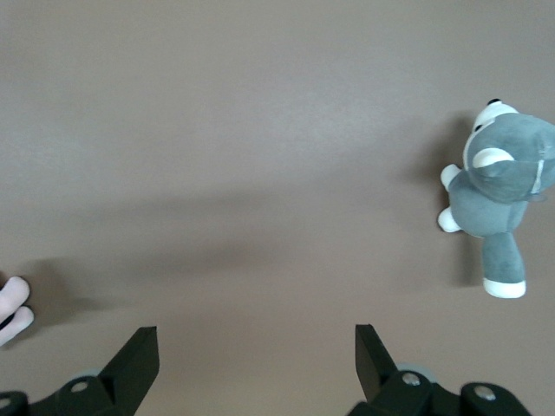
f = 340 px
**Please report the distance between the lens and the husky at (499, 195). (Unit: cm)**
43 centimetres

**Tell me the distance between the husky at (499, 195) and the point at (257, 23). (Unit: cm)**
42 centimetres

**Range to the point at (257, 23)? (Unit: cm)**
51 centimetres

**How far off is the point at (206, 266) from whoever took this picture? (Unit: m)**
0.57 metres

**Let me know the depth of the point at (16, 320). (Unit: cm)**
54 centimetres

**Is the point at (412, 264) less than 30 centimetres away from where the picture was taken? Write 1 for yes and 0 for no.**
0

